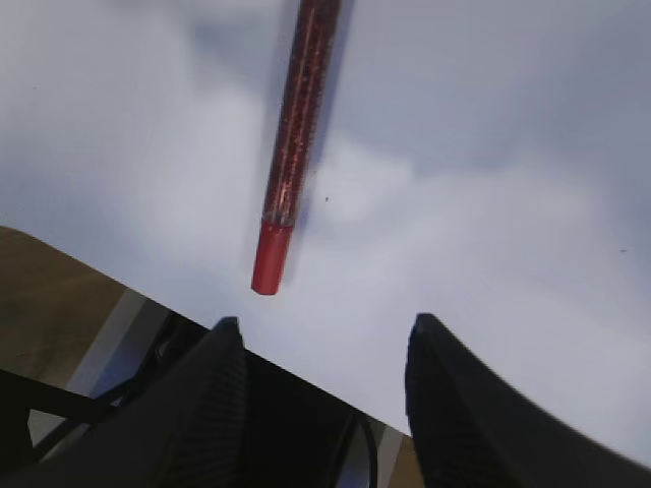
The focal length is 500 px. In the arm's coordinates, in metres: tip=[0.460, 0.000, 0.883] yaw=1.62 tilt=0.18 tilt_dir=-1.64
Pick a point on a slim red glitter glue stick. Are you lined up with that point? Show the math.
Slim red glitter glue stick: pixel (292, 142)
Spot straight below the gripper: (359, 199)
Gap right in the picture ~ -0.025 m
Gap up in the picture ~ 0.025 m
Picture right, in the arm's axes = (cos(yaw), sin(yaw)) = (cos(1.62), sin(1.62)) = (-0.049, 0.999)
Picture up, in the arm's axes = (-sin(yaw), cos(yaw)) = (-0.999, -0.049)
Move = gap right * picture right + gap up * picture up = -0.025 * (-0.049, 0.999) + 0.025 * (-0.999, -0.049) = (-0.024, -0.026) m
Goal = tip + move = (0.460, 0.000) + (-0.024, -0.026) = (0.436, -0.026) m
Length of the move = sqrt((-0.024)**2 + (-0.026)**2) = 0.035 m
Lined up (within 0.02 m)? 0.035 >= 0.02, so no
